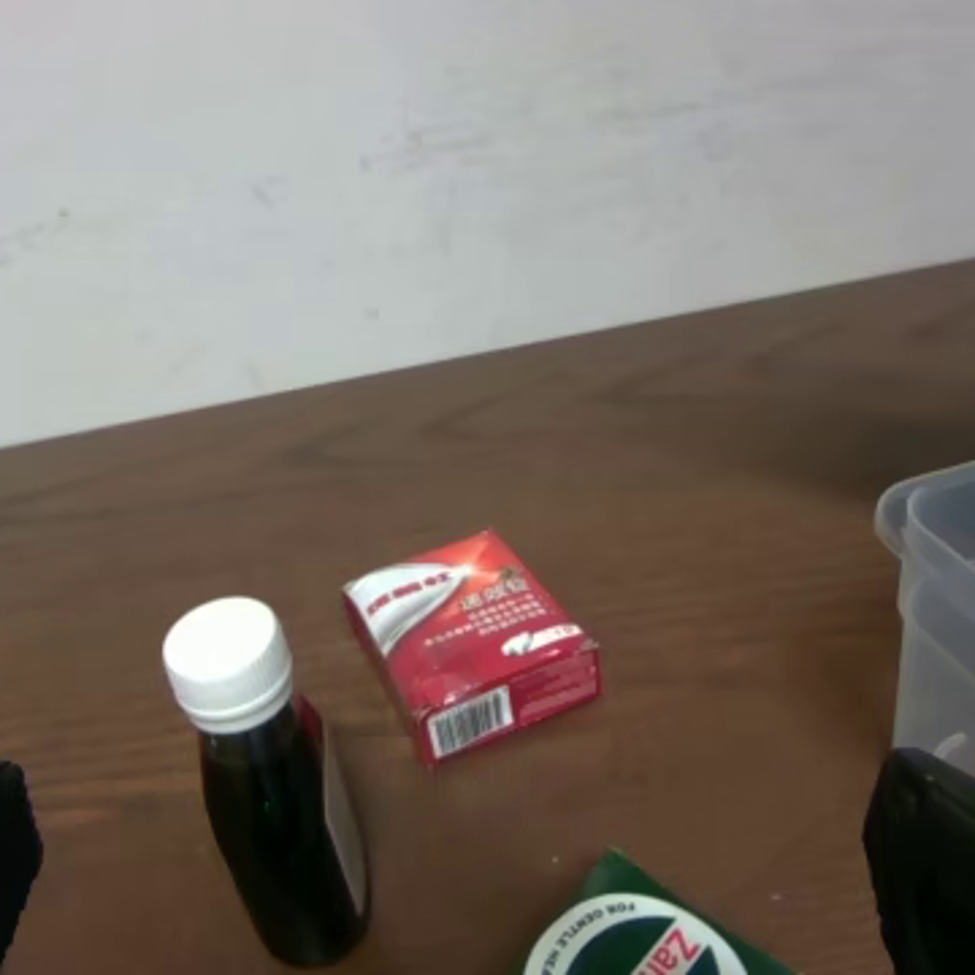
in-plane offset from the gripper's centerline to the bottle at 280,813 - 1.5 inches to the left, 4.2 inches down
